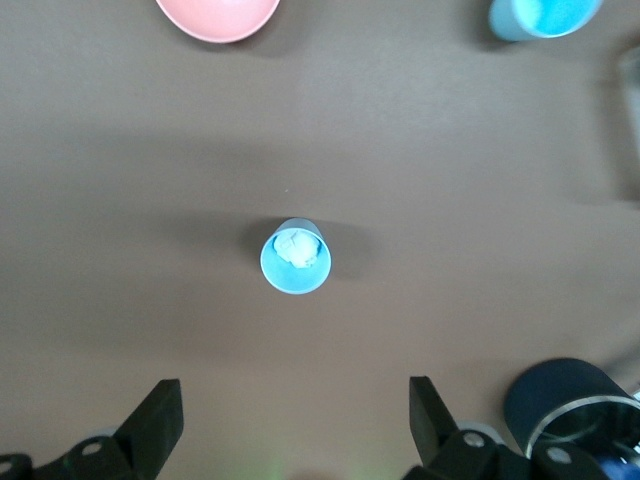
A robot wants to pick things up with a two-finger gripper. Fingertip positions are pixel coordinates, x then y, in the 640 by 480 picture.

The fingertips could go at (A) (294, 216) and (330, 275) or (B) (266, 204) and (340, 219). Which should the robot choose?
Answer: A

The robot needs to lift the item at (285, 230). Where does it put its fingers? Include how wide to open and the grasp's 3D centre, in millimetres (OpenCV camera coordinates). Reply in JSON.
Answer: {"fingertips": [[264, 237], [333, 252]], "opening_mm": 90, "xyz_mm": [-30, 5, 492]}

